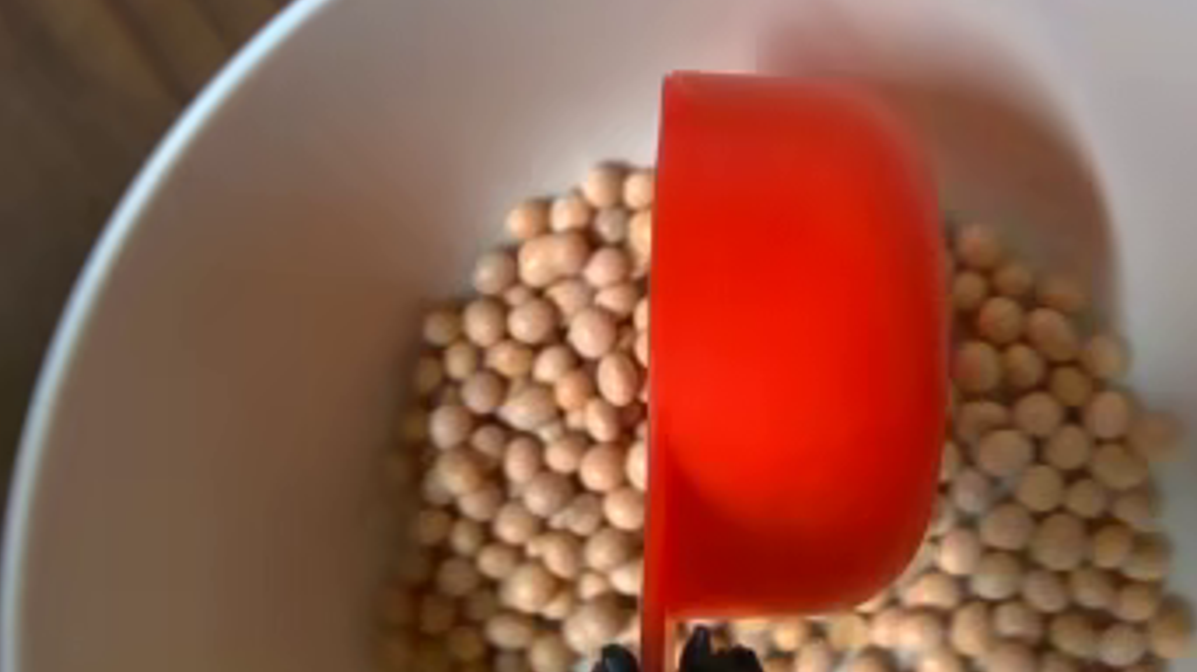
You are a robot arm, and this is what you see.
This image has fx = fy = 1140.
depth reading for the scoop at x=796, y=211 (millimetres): 105
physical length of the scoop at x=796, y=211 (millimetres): 54
